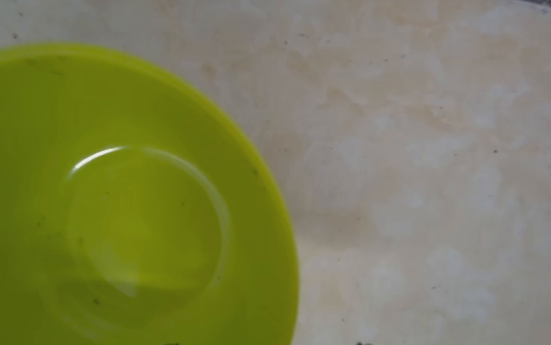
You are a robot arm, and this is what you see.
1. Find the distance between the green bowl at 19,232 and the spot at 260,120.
10.5 cm
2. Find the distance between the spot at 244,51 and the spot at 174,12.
3.5 cm
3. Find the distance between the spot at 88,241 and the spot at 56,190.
2.3 cm
